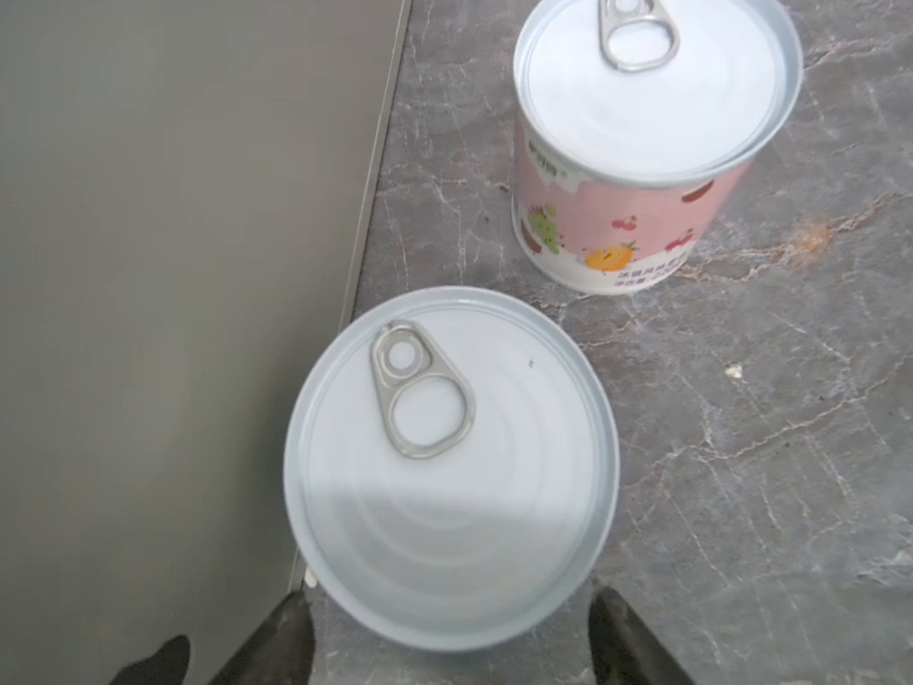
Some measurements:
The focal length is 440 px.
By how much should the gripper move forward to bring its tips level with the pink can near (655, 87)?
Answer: approximately 8.0 centimetres
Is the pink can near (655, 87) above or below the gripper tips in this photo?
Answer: above
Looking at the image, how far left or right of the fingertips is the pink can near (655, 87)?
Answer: right: 5.9 centimetres
